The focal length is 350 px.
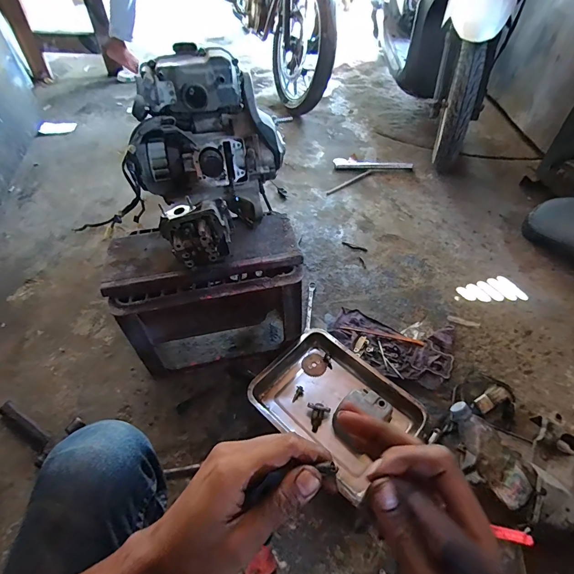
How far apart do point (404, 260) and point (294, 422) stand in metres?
0.66

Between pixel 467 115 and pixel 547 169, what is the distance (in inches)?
16.17

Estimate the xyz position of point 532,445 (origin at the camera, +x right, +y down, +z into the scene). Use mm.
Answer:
(502, 324, 708)

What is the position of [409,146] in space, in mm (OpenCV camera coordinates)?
(574, -660, 1621)

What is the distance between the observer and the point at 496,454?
0.67 meters

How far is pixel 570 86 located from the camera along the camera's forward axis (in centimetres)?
136.6

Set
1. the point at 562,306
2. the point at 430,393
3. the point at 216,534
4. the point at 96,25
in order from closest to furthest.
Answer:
the point at 216,534 < the point at 430,393 < the point at 562,306 < the point at 96,25

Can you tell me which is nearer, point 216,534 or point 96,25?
point 216,534

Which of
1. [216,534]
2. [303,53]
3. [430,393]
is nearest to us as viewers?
[216,534]

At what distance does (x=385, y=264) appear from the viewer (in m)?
1.16

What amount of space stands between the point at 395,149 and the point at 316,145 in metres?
0.36

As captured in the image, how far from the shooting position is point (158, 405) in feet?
2.72

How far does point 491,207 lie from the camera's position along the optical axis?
1337mm

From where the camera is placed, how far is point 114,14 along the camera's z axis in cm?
175.4

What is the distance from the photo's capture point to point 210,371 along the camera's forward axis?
0.89 metres

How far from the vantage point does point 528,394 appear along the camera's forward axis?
0.82 m

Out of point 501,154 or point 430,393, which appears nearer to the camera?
point 430,393

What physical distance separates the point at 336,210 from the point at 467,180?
22.44 inches

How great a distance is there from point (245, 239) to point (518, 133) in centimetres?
146.4

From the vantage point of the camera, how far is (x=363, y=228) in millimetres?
1268

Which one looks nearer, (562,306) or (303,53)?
(562,306)

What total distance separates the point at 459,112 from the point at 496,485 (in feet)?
3.60

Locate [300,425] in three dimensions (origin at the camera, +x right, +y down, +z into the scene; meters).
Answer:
(0.032, 0.319, 0.799)
